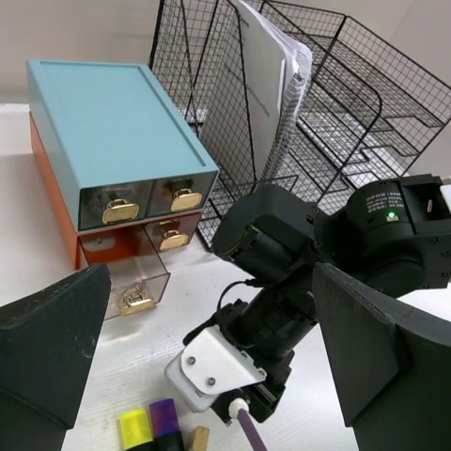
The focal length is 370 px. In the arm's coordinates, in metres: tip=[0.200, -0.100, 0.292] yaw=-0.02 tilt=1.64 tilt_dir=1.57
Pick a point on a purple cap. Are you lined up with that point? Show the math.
Purple cap: at (164, 417)
Where the gripper would land if it went straight down: (126, 439)
Error right in the image ≈ 0.034 m
Error up in the image ≈ 0.022 m
Image right, in the arm's axes = (cos(yaw), sin(yaw)) = (cos(-0.02), sin(-0.02)) = (1.000, -0.020)
Image up, in the arm's axes = (-sin(yaw), cos(yaw)) = (0.020, 1.000)
Move = error right · image right + error up · image up = 0.034 · (1.000, -0.020) + 0.022 · (0.020, 1.000) = (0.034, 0.021) m
Target = tip + move = (0.200, -0.100) + (0.034, 0.021) = (0.234, -0.079) m
Length of the move = √(0.034² + 0.021²) = 0.040 m
Lined up (within 0.02 m)? 0.040 ≥ 0.02, so no
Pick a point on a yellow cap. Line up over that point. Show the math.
Yellow cap: at (135, 427)
Where the gripper would land if it went straight down: (126, 439)
Error right in the image ≈ 0.007 m
Error up in the image ≈ 0.010 m
Image right, in the arm's axes = (cos(yaw), sin(yaw)) = (cos(-0.02), sin(-0.02)) = (1.000, -0.020)
Image up, in the arm's axes = (-sin(yaw), cos(yaw)) = (0.020, 1.000)
Move = error right · image right + error up · image up = 0.007 · (1.000, -0.020) + 0.010 · (0.020, 1.000) = (0.007, 0.010) m
Target = tip + move = (0.200, -0.100) + (0.007, 0.010) = (0.207, -0.090) m
Length of the move = √(0.007² + 0.010²) = 0.012 m
Already lined up (within 0.02 m)? 0.012 < 0.02, so yes
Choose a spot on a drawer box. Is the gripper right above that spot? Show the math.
Drawer box: at (114, 246)
Where the gripper would land if it went straight down: (126, 439)
Error right in the image ≈ -0.052 m
Error up in the image ≈ 0.204 m
Image right, in the arm's axes = (cos(yaw), sin(yaw)) = (cos(-0.02), sin(-0.02)) = (1.000, -0.020)
Image up, in the arm's axes = (-sin(yaw), cos(yaw)) = (0.020, 1.000)
Move = error right · image right + error up · image up = -0.052 · (1.000, -0.020) + 0.204 · (0.020, 1.000) = (-0.048, 0.205) m
Target = tip + move = (0.200, -0.100) + (-0.048, 0.205) = (0.152, 0.105) m
Length of the move = √((-0.048)² + 0.205²) = 0.211 m
Lined up (within 0.02 m)? 0.211 ≥ 0.02, so no
